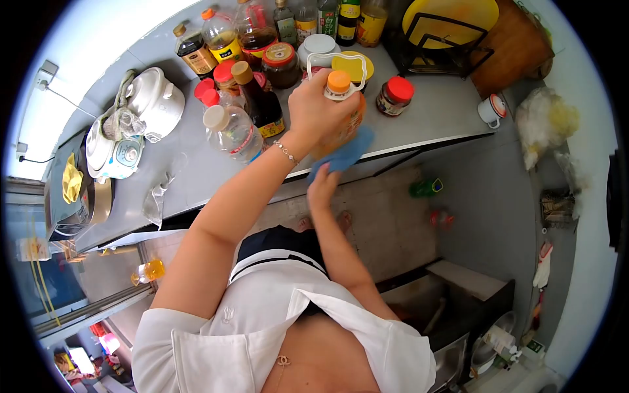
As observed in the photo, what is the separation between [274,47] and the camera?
0.41 meters

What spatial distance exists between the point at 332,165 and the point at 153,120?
0.55 m

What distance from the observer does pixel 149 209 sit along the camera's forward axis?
522 mm

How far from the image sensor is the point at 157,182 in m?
0.53

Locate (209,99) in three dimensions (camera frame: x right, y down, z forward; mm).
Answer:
(-206, -197, 316)

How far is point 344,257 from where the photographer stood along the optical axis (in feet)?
1.26

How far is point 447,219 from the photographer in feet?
3.34

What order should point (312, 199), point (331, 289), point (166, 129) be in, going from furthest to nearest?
point (166, 129) → point (312, 199) → point (331, 289)

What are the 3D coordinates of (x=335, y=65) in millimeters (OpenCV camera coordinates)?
(46, -322, 401)

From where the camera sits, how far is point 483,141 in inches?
25.71

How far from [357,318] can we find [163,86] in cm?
69.0

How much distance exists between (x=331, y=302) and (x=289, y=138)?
0.21 m

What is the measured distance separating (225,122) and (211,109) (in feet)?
0.10

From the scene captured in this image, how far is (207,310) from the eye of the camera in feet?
0.58

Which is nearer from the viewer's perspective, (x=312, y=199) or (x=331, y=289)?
(x=331, y=289)

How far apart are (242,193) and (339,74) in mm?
201

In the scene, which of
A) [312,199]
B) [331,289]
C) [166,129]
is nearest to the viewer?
[331,289]

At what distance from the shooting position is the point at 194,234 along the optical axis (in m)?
0.23

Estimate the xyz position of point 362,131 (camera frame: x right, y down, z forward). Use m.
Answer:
(0.103, -0.156, 0.429)

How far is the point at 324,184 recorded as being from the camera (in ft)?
1.35

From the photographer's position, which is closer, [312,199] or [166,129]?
[312,199]

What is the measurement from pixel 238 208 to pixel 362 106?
9.23 inches
